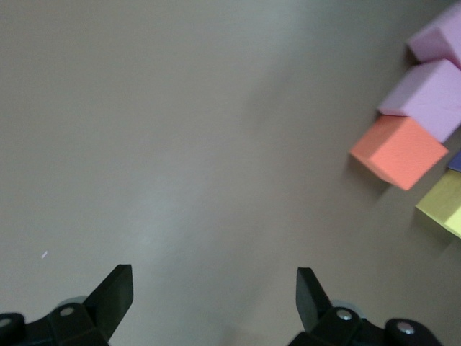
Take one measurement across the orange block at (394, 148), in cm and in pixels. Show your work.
Real span ≈ 8.0 cm
Edges: (371, 127), (423, 173)
Span in pixels = √((423 - 371)² + (173 - 127)²) = 69 px
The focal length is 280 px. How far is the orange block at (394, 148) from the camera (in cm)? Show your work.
Distance = focal length · real span / span in pixels = 280 · 8.0 / 69 = 32.5 cm
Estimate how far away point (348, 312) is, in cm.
10.5
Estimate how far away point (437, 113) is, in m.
0.294
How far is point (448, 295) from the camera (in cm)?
40.4
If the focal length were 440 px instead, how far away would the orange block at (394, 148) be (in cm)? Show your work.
Distance = focal length · real span / span in pixels = 440 · 8.0 / 69 = 51.0 cm
